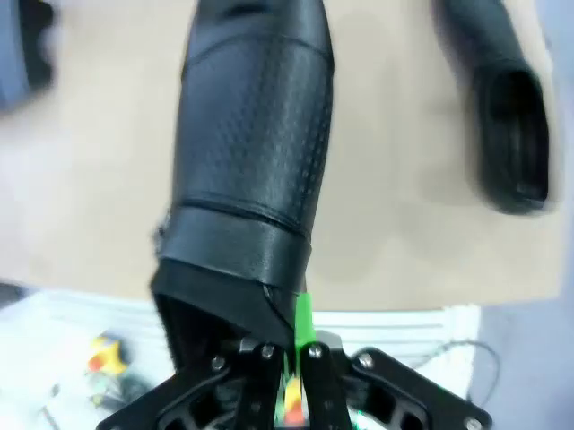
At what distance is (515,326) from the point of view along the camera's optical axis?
102.1cm

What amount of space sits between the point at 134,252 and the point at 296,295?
14.88 inches

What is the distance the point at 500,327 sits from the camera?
1037 millimetres

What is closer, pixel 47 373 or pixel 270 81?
pixel 270 81

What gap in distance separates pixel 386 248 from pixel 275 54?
26.4cm

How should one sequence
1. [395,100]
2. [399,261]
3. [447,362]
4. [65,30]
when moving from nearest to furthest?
[395,100]
[399,261]
[65,30]
[447,362]

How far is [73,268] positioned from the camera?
1.598 feet

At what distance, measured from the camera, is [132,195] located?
1.349 feet

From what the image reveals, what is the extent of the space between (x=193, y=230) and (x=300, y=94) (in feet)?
0.227

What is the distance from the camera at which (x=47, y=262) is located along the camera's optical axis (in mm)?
508

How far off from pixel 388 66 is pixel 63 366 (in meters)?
0.904

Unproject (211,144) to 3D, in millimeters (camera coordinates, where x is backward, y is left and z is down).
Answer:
(-123, 30, -31)

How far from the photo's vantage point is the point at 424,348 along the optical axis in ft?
1.633

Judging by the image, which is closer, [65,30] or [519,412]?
[65,30]

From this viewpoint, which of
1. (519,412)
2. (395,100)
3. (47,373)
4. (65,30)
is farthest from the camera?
(519,412)

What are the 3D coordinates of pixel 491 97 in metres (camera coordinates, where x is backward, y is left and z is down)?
(-0.207, -0.159, -0.099)

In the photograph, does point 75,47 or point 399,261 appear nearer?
point 399,261

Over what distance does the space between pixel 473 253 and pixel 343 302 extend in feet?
0.524

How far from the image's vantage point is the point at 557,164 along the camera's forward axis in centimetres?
26.5

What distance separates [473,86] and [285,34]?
191mm

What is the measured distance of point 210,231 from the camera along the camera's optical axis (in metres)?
0.117

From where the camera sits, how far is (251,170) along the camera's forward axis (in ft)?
0.393

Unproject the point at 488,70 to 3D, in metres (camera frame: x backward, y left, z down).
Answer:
(-0.204, -0.159, -0.121)
